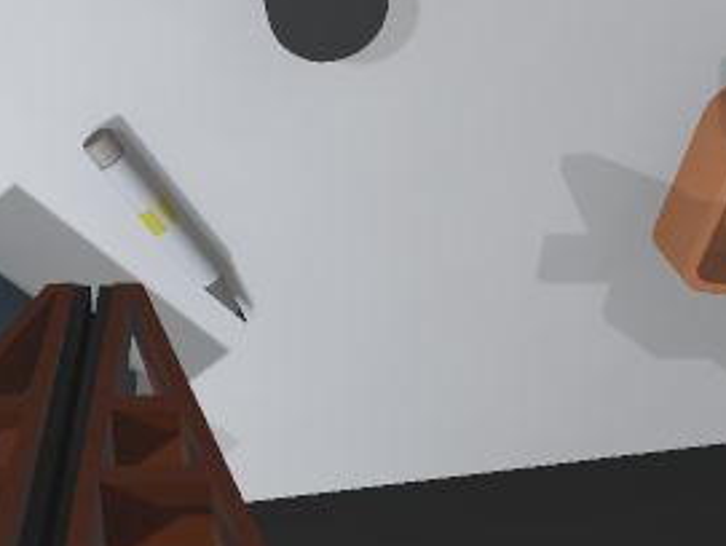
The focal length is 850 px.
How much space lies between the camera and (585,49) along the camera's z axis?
1.166 feet

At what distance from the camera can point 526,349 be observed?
0.45 meters

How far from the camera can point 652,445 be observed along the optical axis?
1.669ft

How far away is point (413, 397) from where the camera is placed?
1.511 feet

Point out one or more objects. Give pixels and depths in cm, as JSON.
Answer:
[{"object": "marker", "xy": [159, 215], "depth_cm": 35.3}]
